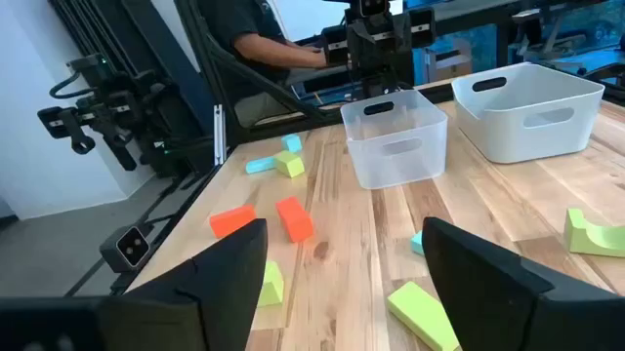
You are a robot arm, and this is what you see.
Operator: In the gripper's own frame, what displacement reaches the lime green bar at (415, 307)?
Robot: right: 6.9 cm, then down: 13.8 cm, then forward: 11.0 cm
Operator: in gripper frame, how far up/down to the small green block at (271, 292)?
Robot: down: 16.1 cm
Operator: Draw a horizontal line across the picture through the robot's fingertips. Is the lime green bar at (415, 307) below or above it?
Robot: below
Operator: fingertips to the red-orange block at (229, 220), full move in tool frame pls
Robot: left: 13.6 cm, then down: 15.7 cm, then forward: 29.3 cm
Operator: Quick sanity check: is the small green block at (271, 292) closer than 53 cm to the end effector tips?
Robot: yes
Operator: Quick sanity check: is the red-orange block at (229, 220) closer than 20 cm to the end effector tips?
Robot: no
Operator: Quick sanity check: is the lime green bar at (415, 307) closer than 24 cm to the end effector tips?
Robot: yes
